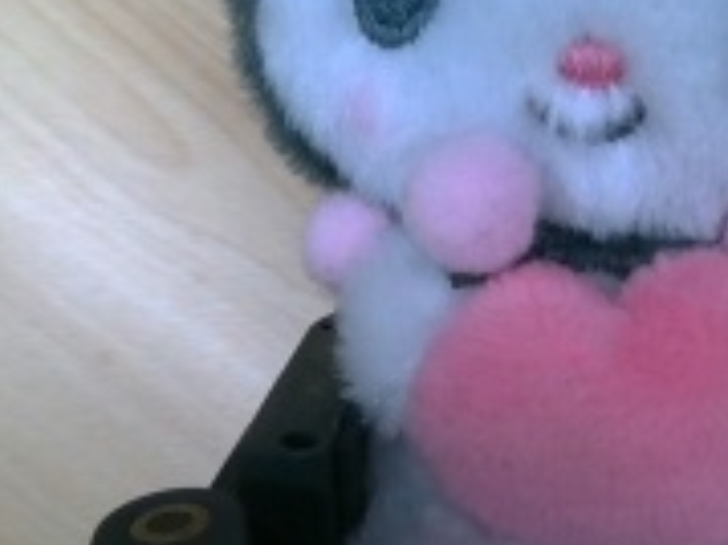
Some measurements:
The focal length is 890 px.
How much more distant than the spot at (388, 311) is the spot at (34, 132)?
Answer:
About 12cm further away.
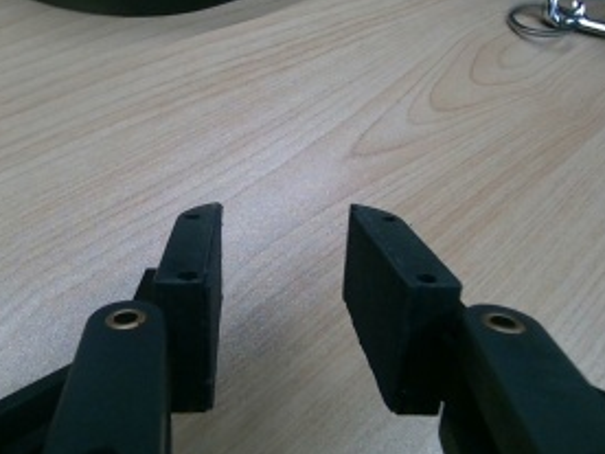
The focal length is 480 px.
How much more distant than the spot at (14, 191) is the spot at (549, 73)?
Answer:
About 10cm further away.
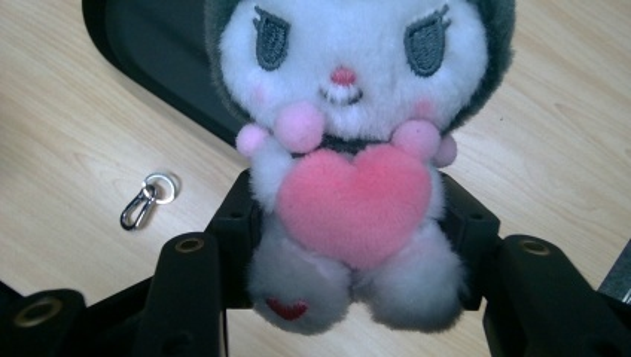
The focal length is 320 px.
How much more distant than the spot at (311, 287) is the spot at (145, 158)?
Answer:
About 24cm further away.
